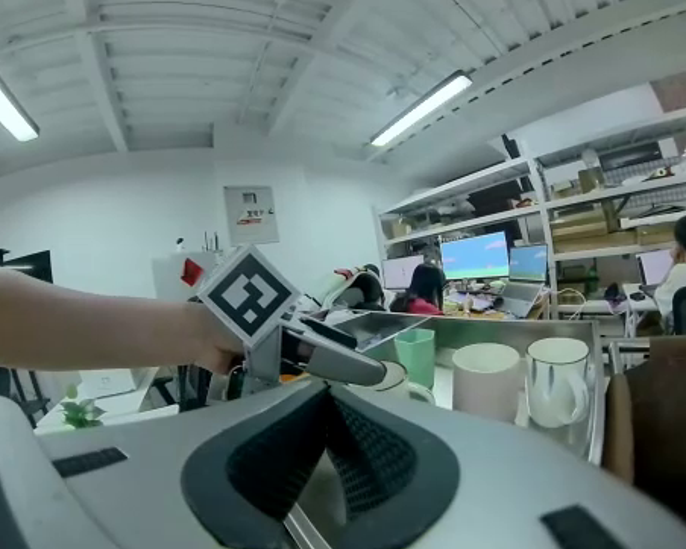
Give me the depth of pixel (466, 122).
2.30 m

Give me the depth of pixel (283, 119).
1.86 m

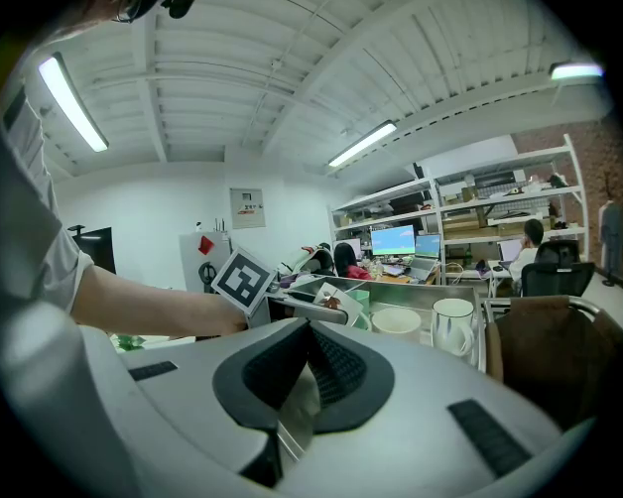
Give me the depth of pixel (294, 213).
2.58 m

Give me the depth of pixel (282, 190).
2.28 m

